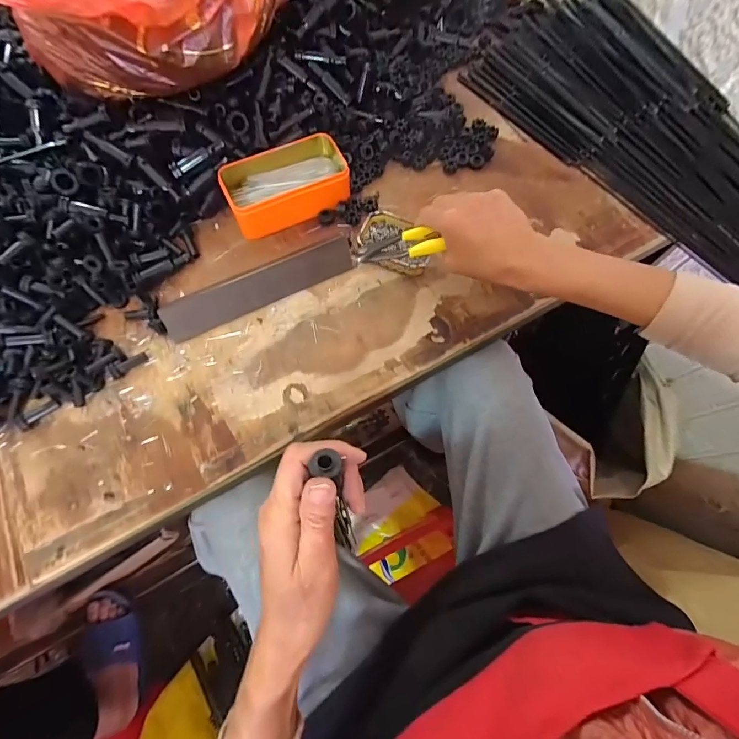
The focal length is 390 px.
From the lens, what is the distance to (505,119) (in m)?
0.538

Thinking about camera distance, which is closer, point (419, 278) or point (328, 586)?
point (328, 586)

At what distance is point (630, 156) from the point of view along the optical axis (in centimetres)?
49.8

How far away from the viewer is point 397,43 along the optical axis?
1.900ft

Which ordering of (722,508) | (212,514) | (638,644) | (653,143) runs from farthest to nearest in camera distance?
(722,508)
(653,143)
(212,514)
(638,644)

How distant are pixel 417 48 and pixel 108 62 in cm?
38.6

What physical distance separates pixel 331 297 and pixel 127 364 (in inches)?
8.95

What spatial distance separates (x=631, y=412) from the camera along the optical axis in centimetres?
83.1

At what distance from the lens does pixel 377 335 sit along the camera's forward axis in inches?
17.18

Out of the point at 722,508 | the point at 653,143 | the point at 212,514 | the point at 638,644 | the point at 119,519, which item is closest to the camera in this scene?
the point at 638,644

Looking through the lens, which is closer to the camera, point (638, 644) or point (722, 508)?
point (638, 644)

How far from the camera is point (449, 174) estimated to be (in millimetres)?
510

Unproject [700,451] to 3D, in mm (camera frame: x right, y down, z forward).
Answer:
(639, 158, 758)

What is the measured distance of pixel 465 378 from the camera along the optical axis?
18.82 inches

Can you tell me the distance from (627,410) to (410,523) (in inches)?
22.98

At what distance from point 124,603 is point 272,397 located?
0.744 metres

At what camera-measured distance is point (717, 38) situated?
1.490 ft

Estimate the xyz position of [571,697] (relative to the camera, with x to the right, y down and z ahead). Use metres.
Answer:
(0.116, 0.188, 0.226)

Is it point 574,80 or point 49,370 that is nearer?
point 49,370

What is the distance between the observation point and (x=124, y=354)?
41.8cm

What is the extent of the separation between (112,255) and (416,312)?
1.108 feet

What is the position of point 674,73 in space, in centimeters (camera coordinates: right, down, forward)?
(38.0, -36.8, 48.9)

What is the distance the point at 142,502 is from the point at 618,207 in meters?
0.632
